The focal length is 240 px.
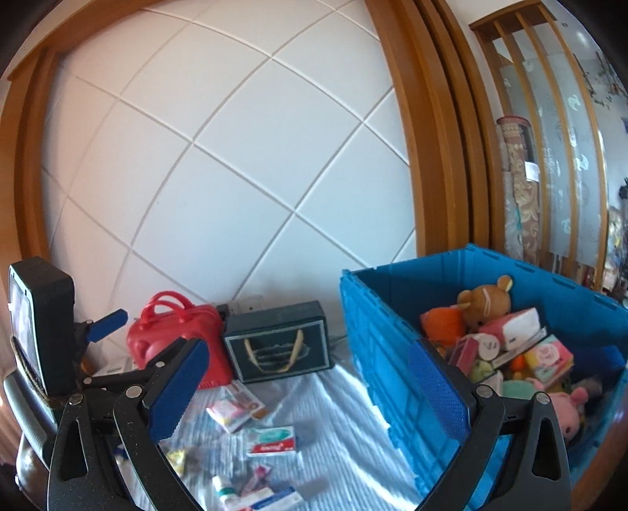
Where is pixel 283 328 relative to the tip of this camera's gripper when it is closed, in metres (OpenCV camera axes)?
(-0.066, 0.118, 0.468)

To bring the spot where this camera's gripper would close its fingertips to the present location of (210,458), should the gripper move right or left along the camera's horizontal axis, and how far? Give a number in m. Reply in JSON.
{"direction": "left", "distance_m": 0.218}

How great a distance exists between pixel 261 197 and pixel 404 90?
2.083 feet

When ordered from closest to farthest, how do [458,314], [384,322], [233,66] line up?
[384,322] → [458,314] → [233,66]

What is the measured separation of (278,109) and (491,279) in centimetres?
81.6

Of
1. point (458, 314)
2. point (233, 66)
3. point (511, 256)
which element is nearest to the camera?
point (458, 314)

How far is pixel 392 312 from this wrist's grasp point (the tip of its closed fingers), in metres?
0.234

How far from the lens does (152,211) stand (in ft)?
2.209

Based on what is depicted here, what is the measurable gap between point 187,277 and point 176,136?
483mm

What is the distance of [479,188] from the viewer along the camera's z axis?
739 mm

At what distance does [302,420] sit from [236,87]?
100.1 cm

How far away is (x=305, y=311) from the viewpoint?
0.645 m

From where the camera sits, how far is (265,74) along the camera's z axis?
62.9cm

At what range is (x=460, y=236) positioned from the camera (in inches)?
30.38

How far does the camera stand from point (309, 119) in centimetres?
70.8

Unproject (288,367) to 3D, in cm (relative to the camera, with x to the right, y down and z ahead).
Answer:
(-5.6, 26.8, 61.4)

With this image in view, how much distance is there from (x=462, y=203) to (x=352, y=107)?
1.736 ft

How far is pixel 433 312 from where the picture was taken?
52.8 centimetres

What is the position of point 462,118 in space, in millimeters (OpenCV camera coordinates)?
(594, -577, 664)

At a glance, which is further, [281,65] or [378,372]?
[281,65]

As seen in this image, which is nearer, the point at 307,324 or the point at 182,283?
the point at 307,324

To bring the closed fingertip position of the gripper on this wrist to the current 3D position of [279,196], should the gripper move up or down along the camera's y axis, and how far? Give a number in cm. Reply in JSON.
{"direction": "up", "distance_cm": 26.5}

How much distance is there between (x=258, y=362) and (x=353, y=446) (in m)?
0.338

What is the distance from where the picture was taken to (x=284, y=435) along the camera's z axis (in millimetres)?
431

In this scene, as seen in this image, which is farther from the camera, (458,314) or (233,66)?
(233,66)

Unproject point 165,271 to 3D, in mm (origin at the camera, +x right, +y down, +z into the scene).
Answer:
(-493, 14, 733)

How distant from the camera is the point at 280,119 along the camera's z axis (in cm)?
68.9
